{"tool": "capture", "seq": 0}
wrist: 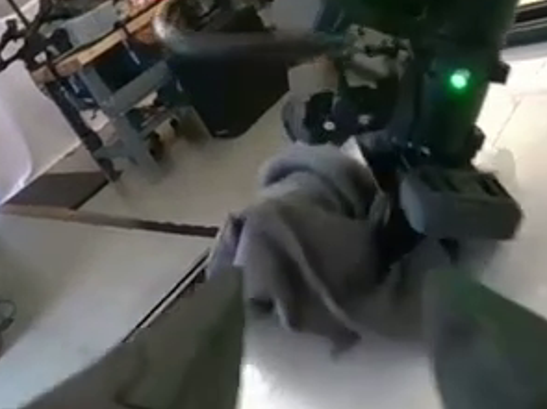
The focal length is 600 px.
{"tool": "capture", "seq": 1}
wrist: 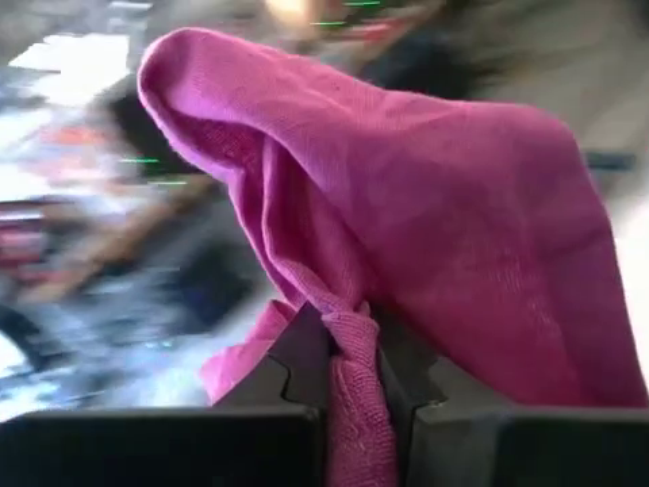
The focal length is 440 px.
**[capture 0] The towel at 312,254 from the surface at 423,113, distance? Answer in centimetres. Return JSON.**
{"result_cm": 9.6}

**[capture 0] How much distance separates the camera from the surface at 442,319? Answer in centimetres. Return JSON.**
{"result_cm": 9.4}

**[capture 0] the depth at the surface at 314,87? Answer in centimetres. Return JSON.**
{"result_cm": 32.3}

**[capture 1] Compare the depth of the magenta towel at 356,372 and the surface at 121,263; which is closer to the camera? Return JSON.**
{"result": "magenta towel at 356,372"}

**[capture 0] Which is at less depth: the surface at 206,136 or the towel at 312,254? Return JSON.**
{"result": "towel at 312,254"}

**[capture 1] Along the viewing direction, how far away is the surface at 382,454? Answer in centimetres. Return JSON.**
{"result_cm": 6.9}

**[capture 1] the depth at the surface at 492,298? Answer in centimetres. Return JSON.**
{"result_cm": 9.9}

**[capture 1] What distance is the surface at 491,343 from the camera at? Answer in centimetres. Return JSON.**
{"result_cm": 9.9}

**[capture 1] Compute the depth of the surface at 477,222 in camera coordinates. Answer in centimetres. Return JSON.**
{"result_cm": 9.9}

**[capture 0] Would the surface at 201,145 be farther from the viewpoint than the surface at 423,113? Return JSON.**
{"result": true}

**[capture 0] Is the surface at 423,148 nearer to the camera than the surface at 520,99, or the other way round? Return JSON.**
{"result": "surface at 423,148"}

